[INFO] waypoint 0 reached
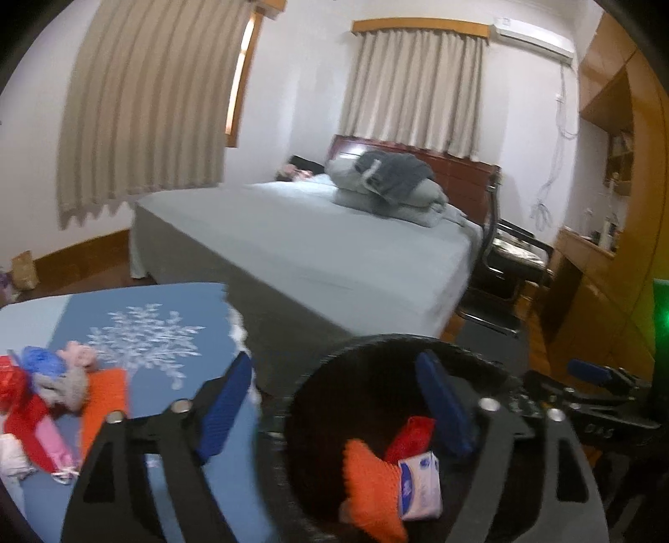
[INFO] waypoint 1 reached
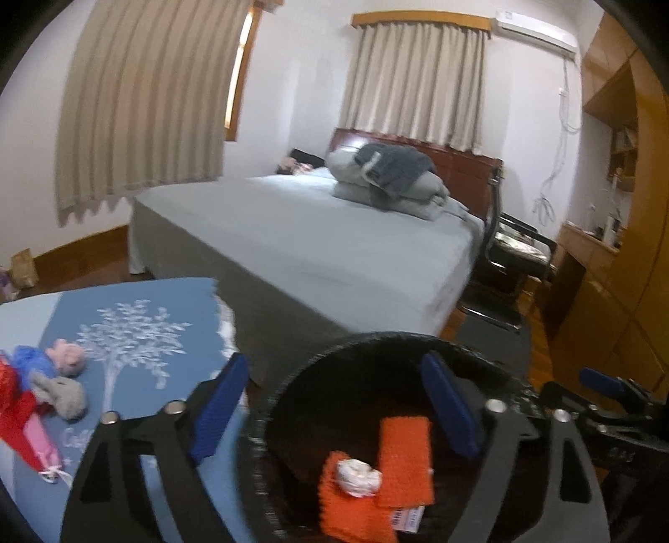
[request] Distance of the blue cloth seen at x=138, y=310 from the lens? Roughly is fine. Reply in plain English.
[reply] From the viewpoint of this photo, the blue cloth seen at x=138, y=310 is 0.3 metres away.
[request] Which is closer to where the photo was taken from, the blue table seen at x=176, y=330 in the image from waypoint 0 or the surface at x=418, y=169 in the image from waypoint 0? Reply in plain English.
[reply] In the depth comparison of the blue table seen at x=176, y=330 in the image from waypoint 0 and the surface at x=418, y=169 in the image from waypoint 0, the closer one is the blue table seen at x=176, y=330 in the image from waypoint 0.
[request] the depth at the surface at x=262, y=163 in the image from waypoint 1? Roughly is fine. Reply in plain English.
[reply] The distance from the camera to the surface at x=262, y=163 in the image from waypoint 1 is 2.6 metres.
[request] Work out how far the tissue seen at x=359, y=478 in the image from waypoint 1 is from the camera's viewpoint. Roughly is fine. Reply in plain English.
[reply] The camera sees the tissue seen at x=359, y=478 in the image from waypoint 1 at a depth of 0.2 metres.
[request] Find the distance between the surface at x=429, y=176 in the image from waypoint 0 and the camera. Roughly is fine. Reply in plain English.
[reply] In camera coordinates, the surface at x=429, y=176 in the image from waypoint 0 has a depth of 1.4 metres.
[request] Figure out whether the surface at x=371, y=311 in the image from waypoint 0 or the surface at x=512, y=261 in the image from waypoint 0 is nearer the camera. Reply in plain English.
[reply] In the depth comparison of the surface at x=512, y=261 in the image from waypoint 0 and the surface at x=371, y=311 in the image from waypoint 0, the closer one is the surface at x=371, y=311 in the image from waypoint 0.
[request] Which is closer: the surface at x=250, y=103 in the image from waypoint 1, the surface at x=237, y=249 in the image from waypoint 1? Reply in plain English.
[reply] Between the surface at x=250, y=103 in the image from waypoint 1 and the surface at x=237, y=249 in the image from waypoint 1, the one more in the foreground is the surface at x=237, y=249 in the image from waypoint 1.
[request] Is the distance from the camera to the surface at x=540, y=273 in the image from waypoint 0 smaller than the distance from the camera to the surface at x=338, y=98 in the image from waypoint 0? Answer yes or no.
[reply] Yes
